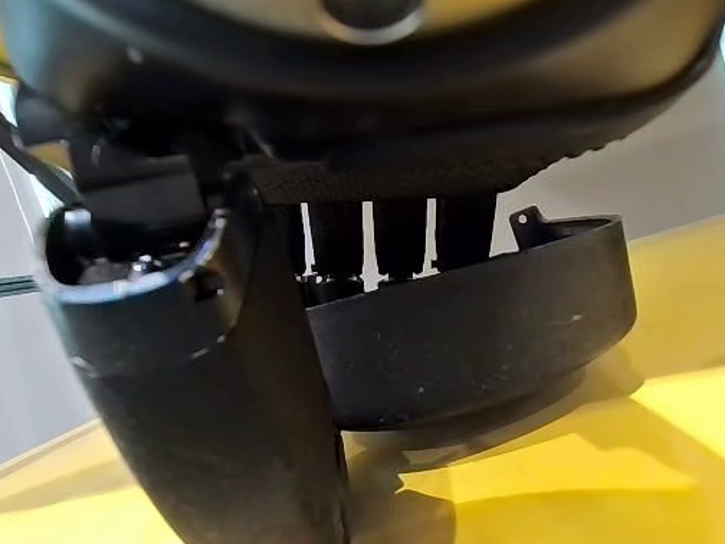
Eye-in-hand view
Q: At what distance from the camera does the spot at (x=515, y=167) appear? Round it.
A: Approximately 3 inches
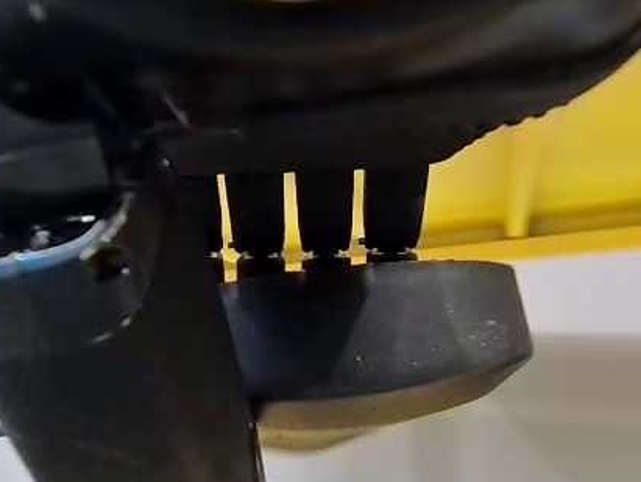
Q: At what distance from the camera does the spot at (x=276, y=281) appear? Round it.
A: Approximately 4 inches
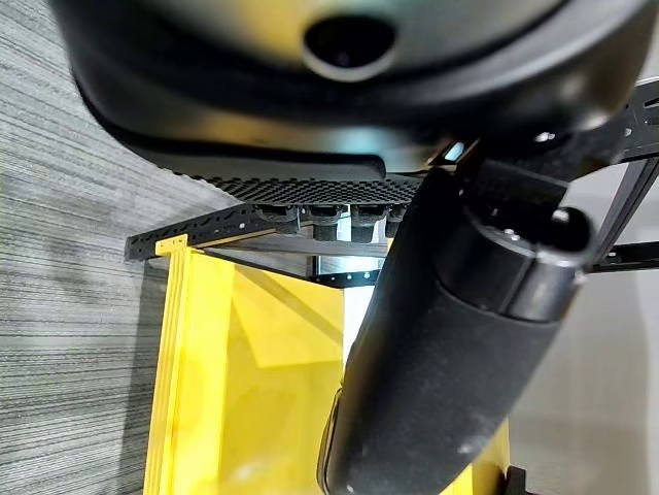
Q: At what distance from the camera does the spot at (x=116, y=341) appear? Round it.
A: Approximately 22 inches
